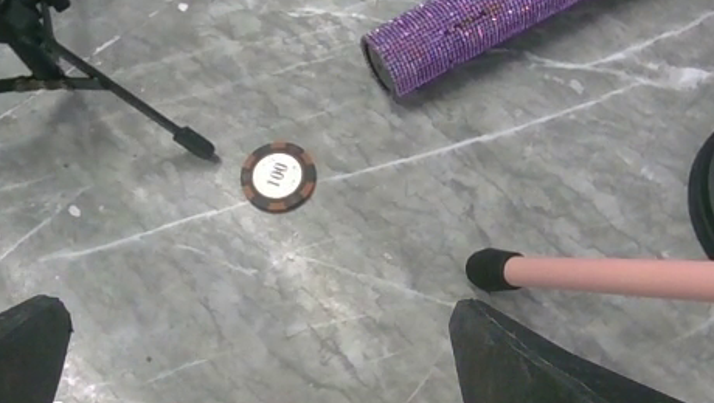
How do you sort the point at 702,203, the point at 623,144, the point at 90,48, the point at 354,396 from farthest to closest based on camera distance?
1. the point at 90,48
2. the point at 623,144
3. the point at 702,203
4. the point at 354,396

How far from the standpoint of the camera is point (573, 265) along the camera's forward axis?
272 mm

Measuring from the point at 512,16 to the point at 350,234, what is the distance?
138 millimetres

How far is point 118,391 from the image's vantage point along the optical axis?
315 millimetres

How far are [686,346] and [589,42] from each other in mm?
166

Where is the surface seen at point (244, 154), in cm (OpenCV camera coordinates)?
(-6.2, -2.6, 36.4)

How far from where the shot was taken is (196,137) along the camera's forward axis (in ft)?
1.172

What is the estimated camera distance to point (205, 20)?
402mm

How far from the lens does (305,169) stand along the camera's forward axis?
0.357 meters

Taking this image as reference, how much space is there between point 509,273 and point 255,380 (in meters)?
0.127

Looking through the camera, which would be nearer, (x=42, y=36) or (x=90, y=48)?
(x=42, y=36)

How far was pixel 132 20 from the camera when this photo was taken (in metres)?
0.406

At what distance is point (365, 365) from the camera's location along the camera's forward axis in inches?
12.46

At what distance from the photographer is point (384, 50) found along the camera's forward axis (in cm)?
34.5

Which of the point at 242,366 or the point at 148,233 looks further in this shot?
the point at 148,233

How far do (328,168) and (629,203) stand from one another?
14.9cm

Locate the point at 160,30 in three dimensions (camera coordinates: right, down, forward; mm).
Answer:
(-120, -104, 402)

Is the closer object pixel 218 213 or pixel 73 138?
pixel 218 213

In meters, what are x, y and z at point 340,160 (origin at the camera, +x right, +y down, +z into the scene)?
(-0.010, -0.022, 0.360)

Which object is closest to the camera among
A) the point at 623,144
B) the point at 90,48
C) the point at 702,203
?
the point at 702,203

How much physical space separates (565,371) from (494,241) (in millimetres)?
240

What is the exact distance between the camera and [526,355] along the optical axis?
109 millimetres

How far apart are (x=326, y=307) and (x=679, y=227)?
0.564 feet
